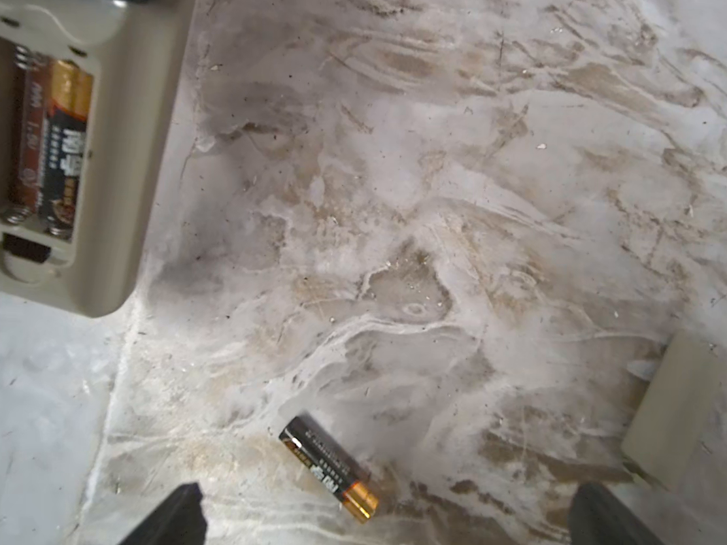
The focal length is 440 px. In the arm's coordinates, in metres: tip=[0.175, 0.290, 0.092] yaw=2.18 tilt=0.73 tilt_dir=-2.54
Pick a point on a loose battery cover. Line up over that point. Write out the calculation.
Loose battery cover: pixel (667, 411)
Where the gripper would land: (383, 450)
Gap right in the picture ≈ 0.110 m
Gap up in the picture ≈ 0.013 m
Picture right, in the arm's axes = (cos(yaw), sin(yaw)) = (cos(2.18), sin(2.18)) = (-0.572, 0.820)
Picture up, in the arm's axes = (-sin(yaw), cos(yaw)) = (-0.820, -0.572)
Move = gap right · picture right + gap up · picture up = 0.110 · (-0.572, 0.820) + 0.013 · (-0.820, -0.572) = (-0.074, 0.083) m
New position = tip + move = (0.175, 0.290) + (-0.074, 0.083) = (0.101, 0.373) m
Distance to move = √((-0.074)² + 0.083²) = 0.111 m
Lined up already (within 0.02 m)? 0.111 ≥ 0.02, so no
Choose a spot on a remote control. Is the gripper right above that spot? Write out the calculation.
Remote control: pixel (43, 247)
Where the gripper would land: (383, 450)
Gap right in the picture ≈ -0.097 m
Gap up in the picture ≈ 0.059 m
Picture right, in the arm's axes = (cos(yaw), sin(yaw)) = (cos(2.18), sin(2.18)) = (-0.572, 0.820)
Picture up, in the arm's axes = (-sin(yaw), cos(yaw)) = (-0.820, -0.572)
Move = gap right · picture right + gap up · picture up = -0.097 · (-0.572, 0.820) + 0.059 · (-0.820, -0.572) = (0.007, -0.113) m
New position = tip + move = (0.175, 0.290) + (0.007, -0.113) = (0.182, 0.177) m
Distance to move = √(0.007² + (-0.113)²) = 0.113 m
Lined up (within 0.02 m)? 0.113 ≥ 0.02, so no
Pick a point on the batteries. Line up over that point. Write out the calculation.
Batteries: pixel (60, 151)
Where the gripper would land: (383, 450)
Gap right in the picture ≈ -0.081 m
Gap up in the picture ≈ 0.077 m
Picture right, in the arm's axes = (cos(yaw), sin(yaw)) = (cos(2.18), sin(2.18)) = (-0.572, 0.820)
Picture up, in the arm's axes = (-sin(yaw), cos(yaw)) = (-0.820, -0.572)
Move = gap right · picture right + gap up · picture up = -0.081 · (-0.572, 0.820) + 0.077 · (-0.820, -0.572) = (-0.017, -0.110) m
New position = tip + move = (0.175, 0.290) + (-0.017, -0.110) = (0.158, 0.180) m
Distance to move = √((-0.017)² + (-0.110)²) = 0.111 m
Lined up already (within 0.02 m)? 0.111 ≥ 0.02, so no
